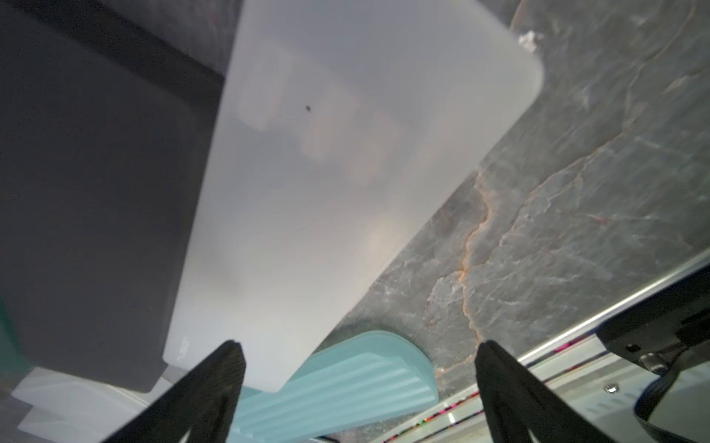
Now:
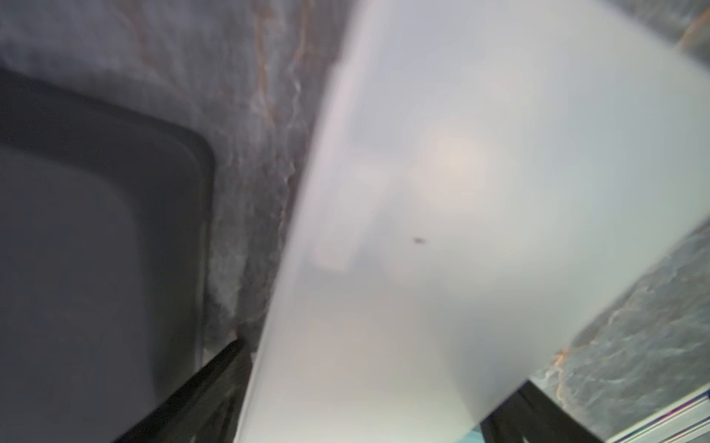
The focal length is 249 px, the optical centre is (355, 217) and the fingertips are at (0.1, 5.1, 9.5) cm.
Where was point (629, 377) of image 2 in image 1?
[522, 301]
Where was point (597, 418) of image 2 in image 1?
[499, 338]
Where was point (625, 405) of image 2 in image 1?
[522, 328]
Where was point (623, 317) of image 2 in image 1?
[510, 241]
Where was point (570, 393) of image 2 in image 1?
[474, 310]
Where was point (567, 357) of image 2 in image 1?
[467, 274]
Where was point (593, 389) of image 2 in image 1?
[493, 309]
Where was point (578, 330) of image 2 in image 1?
[473, 247]
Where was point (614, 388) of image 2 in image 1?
[510, 310]
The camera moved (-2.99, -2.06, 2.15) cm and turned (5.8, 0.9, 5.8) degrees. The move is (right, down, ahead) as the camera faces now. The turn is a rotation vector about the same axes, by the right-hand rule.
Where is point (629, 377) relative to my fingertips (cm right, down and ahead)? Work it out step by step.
In image 1: (522, 301)
Lens distortion: small
Corrected for the turn = (522, 301) rotated by (-5.8, -0.9, -5.8) degrees = (531, 311)
Shift in x = 531 − 629 = -98 px
Pixels from centre = 531 − 355 = 176 px
Depth = (focal length × move right − pixels from centre × move ahead) / shift = (249 × (-2.99) − 176 × 2.15) / (-98) = (-744.51 − 378.4) / (-98) = -1122.91 / (-98) = 11.5 cm
Right of the camera ≈ 12.7 cm
Down from the camera ≈ 7.0 cm
From the fingertips = (right, down, depth) − fingertips = (12.7, 7.0, 11.5) − (0.1, 5.1, 9.5) = (12.6, 1.9, 2.0) cm
Is that point where the fingertips would close? no
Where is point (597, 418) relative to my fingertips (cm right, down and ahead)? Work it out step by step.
In image 1: (499, 338)
Lens distortion: small
Corrected for the turn = (499, 338) rotated by (-5.8, -0.9, -5.8) degrees = (515, 353)
Shift in x = 515 − 597 = -82 px
Pixels from centre = 515 − 355 = 160 px
Depth = (focal length × move right − pixels from centre × move ahead) / shift = (249 × (-2.99) − 160 × 2.15) / (-82) = (-744.51 − 344) / (-82) = -1088.51 / (-82) = 13.3 cm
Right of the camera ≈ 13.0 cm
Down from the camera ≈ 10.1 cm
From the fingertips = (right, down, depth) − fingertips = (13.0, 10.1, 13.3) − (0.1, 5.1, 9.5) = (12.9, 5.0, 3.8) cm
Is that point where the fingertips would close? no
